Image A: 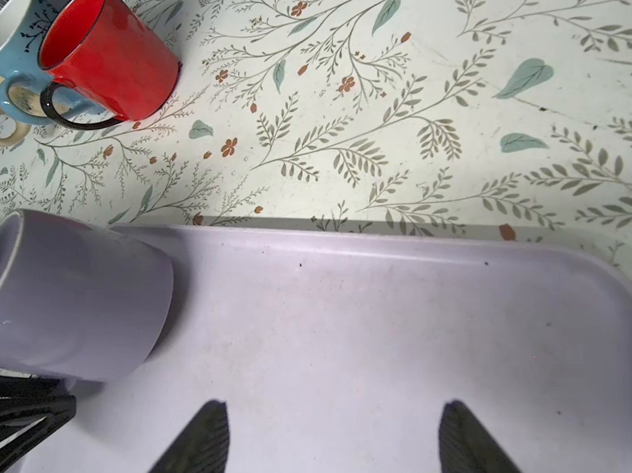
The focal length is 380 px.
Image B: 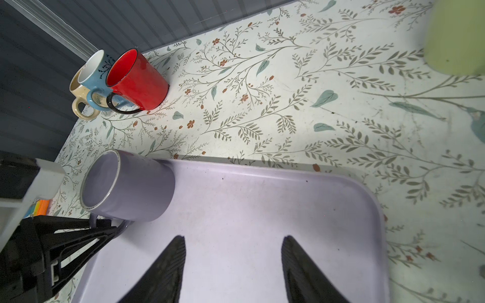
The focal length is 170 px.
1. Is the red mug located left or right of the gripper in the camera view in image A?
left
